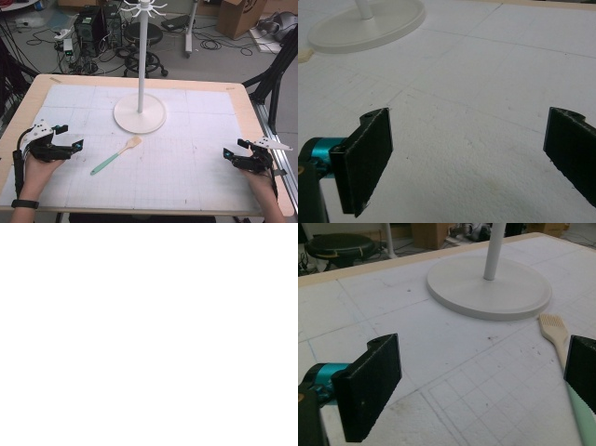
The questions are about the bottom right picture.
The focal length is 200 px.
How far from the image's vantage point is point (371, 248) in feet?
3.496

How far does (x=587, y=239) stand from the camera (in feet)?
8.651

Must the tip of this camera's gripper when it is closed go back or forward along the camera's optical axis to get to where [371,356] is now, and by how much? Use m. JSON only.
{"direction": "back", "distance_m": 0.034}

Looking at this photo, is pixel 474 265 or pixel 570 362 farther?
pixel 474 265

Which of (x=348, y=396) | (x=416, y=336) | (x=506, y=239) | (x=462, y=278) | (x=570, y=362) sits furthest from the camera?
(x=506, y=239)

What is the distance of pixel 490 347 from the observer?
0.768 feet

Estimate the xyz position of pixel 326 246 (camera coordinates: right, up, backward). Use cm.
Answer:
(-56.1, 41.2, -98.5)

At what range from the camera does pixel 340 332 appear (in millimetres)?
246

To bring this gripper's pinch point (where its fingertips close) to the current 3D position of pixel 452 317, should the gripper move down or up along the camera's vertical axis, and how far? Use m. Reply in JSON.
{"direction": "up", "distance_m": 0.031}

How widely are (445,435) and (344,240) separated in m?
1.186

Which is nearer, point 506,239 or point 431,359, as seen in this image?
point 431,359

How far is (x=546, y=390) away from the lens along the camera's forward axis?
0.189 meters

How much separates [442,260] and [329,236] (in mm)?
1005

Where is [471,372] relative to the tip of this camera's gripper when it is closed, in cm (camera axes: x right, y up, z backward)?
(0.7, -3.1, -9.3)

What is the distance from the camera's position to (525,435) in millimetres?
157

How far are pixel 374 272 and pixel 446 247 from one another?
2.267 meters

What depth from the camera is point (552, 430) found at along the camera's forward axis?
160mm

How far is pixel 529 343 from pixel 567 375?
0.497ft

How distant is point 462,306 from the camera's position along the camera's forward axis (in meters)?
0.277

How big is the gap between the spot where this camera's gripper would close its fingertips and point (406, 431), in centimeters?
9.6

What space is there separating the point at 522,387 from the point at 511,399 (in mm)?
19

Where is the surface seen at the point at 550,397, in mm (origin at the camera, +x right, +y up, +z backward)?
(99, -60, -184)

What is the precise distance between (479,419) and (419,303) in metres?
0.189

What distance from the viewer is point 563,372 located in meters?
0.207

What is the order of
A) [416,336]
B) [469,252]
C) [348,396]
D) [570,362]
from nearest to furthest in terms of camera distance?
1. [348,396]
2. [570,362]
3. [416,336]
4. [469,252]

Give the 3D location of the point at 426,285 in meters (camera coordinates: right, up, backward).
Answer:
(-0.031, 0.079, -0.329)

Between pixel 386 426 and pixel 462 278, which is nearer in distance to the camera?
pixel 386 426
